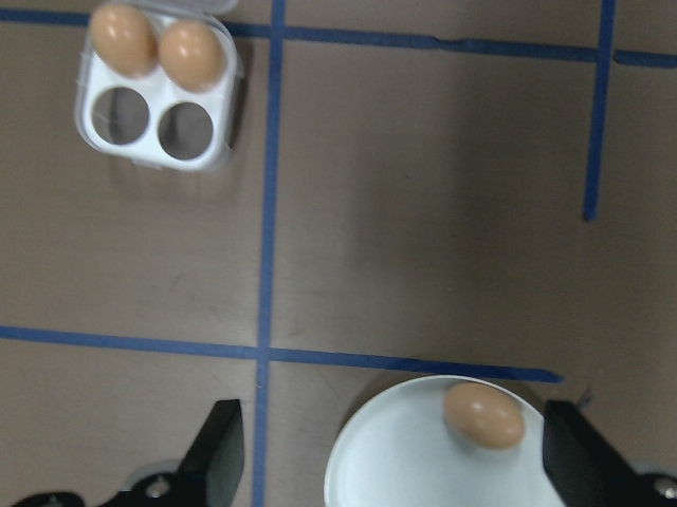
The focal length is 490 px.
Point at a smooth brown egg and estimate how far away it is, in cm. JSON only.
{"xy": [480, 412], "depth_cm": 33.5}
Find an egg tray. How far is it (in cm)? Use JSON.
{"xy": [146, 120], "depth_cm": 35.3}
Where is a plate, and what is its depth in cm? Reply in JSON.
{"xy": [396, 456], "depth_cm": 37.3}
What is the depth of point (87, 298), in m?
0.378
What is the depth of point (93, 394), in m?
0.383
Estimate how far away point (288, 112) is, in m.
0.363
